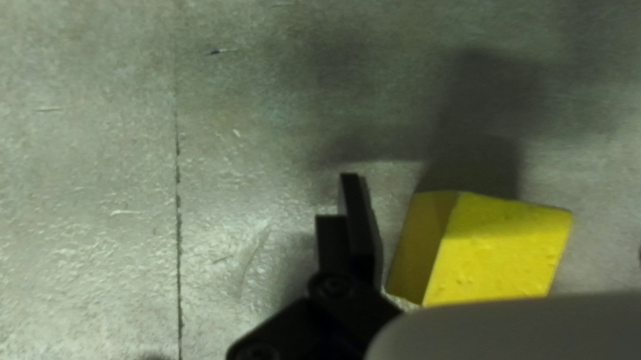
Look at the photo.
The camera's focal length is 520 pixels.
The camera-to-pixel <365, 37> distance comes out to 16.2 centimetres.
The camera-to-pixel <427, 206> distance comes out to 16.7 centimetres.
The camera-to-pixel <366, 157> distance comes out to 17.2 centimetres.
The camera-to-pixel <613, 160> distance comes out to 18.9 centimetres.
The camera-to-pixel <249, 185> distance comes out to 16.7 centimetres.
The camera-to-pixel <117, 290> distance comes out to 16.8 centimetres.
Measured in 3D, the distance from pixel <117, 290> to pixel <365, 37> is 11.4 centimetres.
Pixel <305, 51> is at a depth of 16.0 centimetres.
